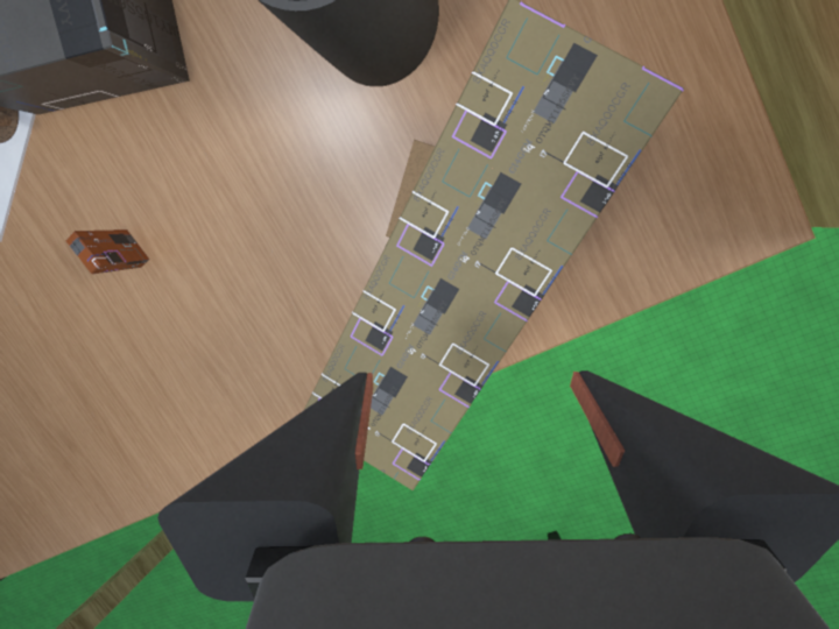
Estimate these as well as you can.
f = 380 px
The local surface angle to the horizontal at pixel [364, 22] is 90 deg.
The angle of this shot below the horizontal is 72 deg.
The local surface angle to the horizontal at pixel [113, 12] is 90 deg.
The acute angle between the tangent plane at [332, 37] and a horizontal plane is 90 deg.
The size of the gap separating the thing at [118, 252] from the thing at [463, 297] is 251 mm.
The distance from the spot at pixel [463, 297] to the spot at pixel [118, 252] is 362 mm.
